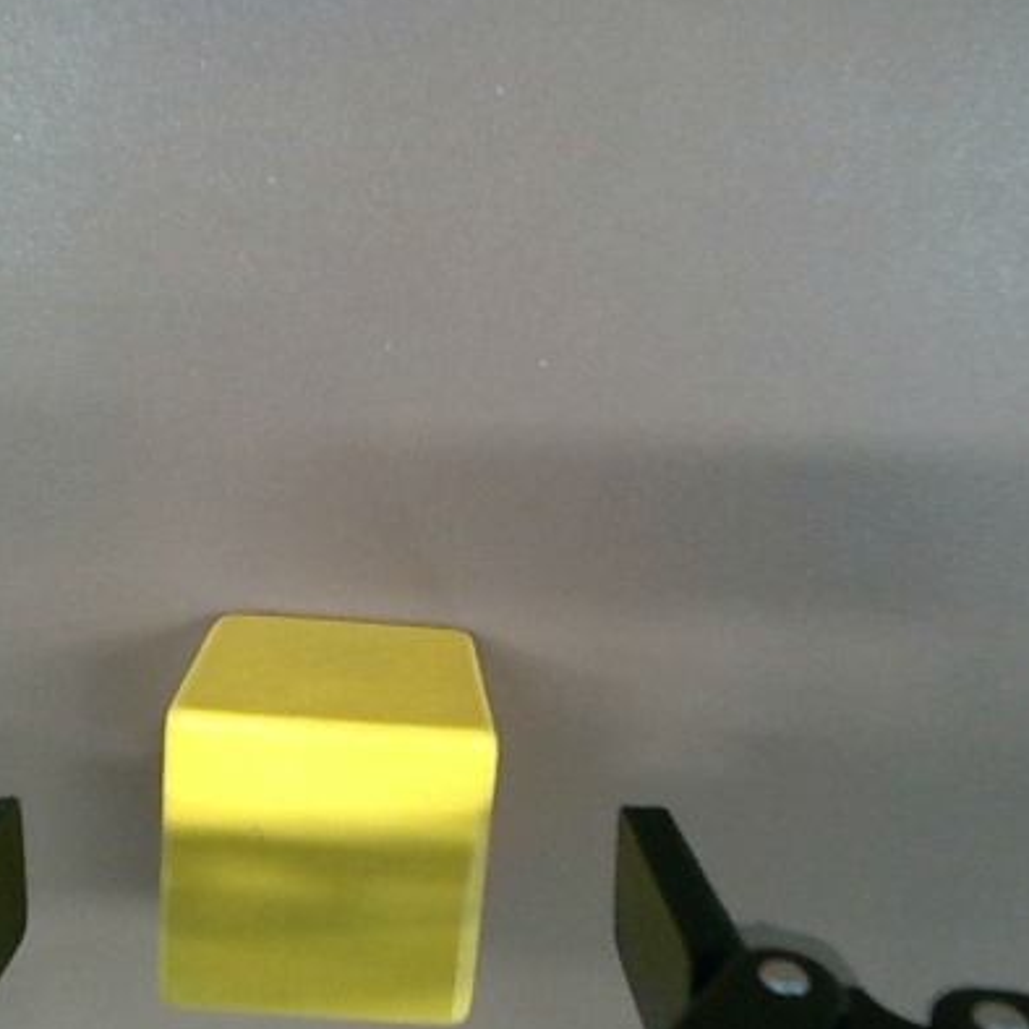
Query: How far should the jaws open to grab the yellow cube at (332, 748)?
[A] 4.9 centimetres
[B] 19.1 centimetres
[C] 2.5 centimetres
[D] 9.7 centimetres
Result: A
